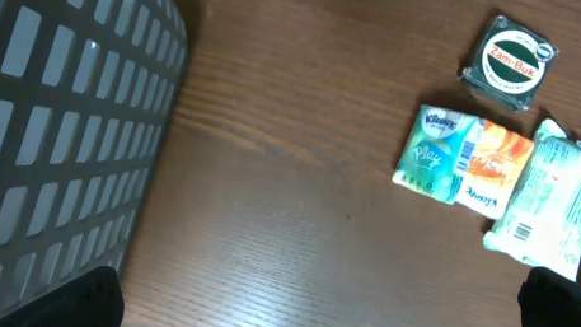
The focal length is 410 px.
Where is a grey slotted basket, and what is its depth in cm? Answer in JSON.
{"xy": [27, 187], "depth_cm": 18.8}
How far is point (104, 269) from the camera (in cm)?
9.4
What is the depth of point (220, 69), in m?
0.388
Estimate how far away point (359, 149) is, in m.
0.383
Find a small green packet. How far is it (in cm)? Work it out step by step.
Location: (512, 57)
Opposite edges: (491, 97), (528, 31)
Size in the image = √((528 - 491)² + (97 - 31)²) = 76 px
Actual size ≈ 6.6 cm
Distance = focal length · actual size / size in the image = 410 · 6.6 / 76 = 35.6 cm
